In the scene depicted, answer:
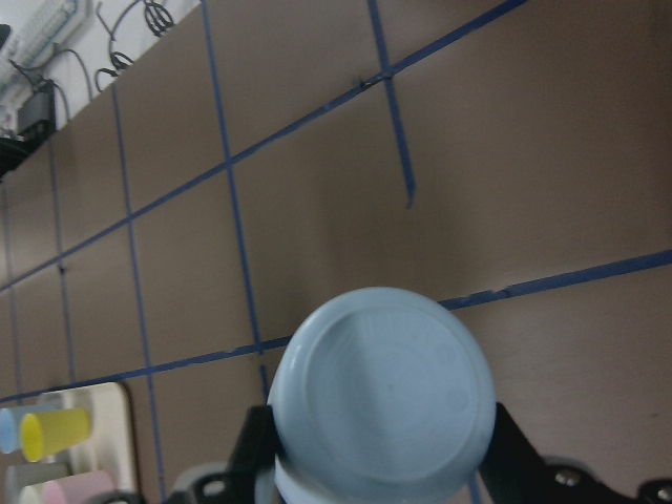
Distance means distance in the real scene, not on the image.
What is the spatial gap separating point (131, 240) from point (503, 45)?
57.0 centimetres

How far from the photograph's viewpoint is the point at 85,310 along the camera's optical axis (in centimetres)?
79.3

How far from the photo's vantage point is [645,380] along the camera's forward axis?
13.91 inches

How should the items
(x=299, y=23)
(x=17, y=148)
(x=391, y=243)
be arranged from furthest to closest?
(x=17, y=148), (x=299, y=23), (x=391, y=243)

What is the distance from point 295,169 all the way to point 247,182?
0.08m

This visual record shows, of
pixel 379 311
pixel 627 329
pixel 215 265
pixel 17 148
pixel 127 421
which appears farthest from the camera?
pixel 17 148

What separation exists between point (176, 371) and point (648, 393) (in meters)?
0.55

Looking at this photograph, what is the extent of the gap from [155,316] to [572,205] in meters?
0.55

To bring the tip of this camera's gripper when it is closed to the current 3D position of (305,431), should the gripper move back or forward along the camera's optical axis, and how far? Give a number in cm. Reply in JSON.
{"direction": "back", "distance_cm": 3.3}

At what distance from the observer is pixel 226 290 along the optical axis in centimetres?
60.7

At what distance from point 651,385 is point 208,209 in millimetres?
507

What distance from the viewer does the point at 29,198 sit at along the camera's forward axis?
91.1 centimetres

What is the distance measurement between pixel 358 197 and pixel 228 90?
0.799ft

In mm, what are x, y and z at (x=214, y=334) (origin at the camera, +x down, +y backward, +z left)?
(109, -617, 161)

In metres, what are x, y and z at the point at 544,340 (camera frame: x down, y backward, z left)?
(0.074, -0.394, -0.164)

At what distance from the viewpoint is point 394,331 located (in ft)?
0.45

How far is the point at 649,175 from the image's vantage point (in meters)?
0.35

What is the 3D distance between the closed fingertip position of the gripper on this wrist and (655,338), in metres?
0.29

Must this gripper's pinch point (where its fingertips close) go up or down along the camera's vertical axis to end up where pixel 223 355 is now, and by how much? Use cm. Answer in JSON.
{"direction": "down", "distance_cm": 7.3}

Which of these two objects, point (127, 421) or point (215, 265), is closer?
point (215, 265)

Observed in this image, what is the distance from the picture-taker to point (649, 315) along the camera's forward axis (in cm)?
35.3

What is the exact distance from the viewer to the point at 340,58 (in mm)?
512

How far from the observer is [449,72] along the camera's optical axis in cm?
44.4

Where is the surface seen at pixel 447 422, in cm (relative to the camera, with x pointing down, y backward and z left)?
(4.5, -12.7, -2.8)

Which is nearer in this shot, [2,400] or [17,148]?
[2,400]

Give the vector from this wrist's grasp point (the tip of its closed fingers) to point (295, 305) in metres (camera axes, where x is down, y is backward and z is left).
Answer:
(0.002, -0.382, 0.062)

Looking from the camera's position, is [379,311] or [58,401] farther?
[58,401]
